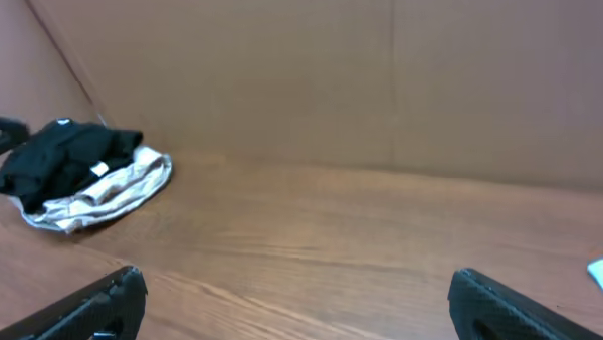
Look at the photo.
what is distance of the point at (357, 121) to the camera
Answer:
~68.3cm
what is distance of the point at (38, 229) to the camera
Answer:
~71.4cm
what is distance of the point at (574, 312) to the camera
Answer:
~42.1cm
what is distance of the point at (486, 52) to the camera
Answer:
~52.7cm
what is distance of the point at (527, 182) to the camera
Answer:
~63.3cm
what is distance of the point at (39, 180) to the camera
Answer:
~61.5cm
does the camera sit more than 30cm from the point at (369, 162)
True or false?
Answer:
True
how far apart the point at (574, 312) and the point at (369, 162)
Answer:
~42.3cm
